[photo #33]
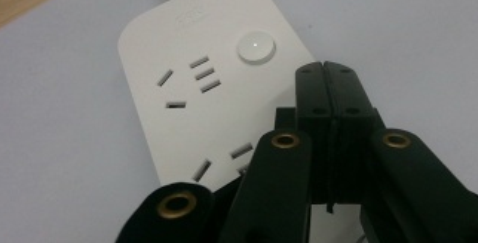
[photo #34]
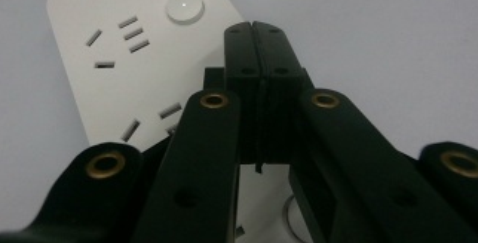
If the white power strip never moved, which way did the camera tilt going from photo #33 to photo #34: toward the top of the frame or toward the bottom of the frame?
Toward the bottom of the frame.
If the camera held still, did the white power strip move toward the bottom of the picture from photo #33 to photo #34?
No.
